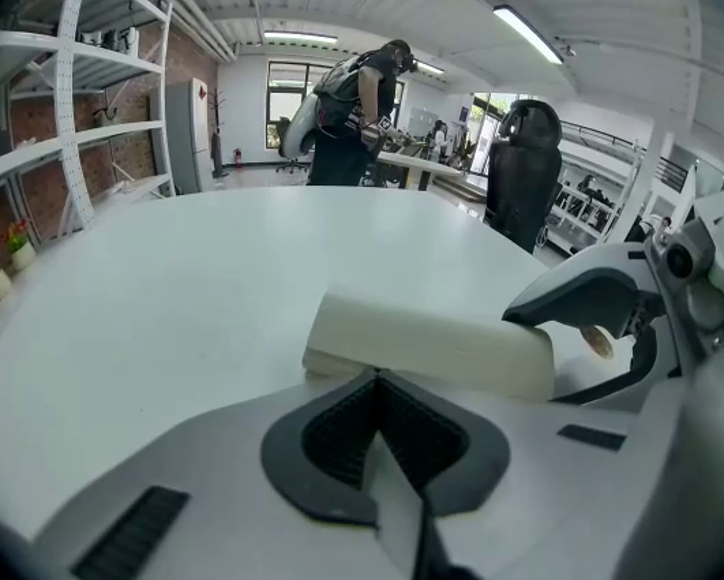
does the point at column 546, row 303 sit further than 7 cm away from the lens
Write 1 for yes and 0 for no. 1
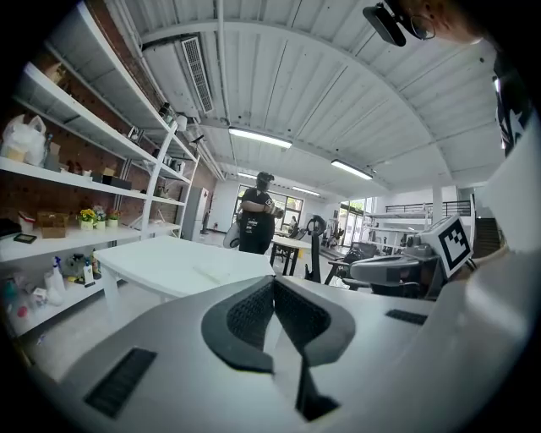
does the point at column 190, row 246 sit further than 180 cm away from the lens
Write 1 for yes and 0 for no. 0
